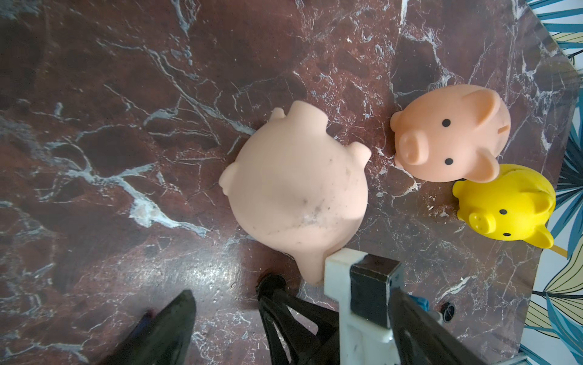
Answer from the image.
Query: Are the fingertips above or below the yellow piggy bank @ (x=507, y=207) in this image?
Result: below
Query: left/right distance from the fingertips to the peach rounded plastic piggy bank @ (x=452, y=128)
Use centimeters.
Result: 16.0 cm to the right
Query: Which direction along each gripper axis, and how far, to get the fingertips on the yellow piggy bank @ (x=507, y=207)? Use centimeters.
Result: 30.1 cm to the right; 6.9 cm down; 17.5 cm forward
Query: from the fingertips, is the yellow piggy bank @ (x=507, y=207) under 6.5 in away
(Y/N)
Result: N
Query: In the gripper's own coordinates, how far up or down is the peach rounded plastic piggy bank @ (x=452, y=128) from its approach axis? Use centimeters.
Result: 4.1 cm up
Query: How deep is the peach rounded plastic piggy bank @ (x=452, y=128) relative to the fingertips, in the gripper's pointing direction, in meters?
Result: approximately 0.140 m
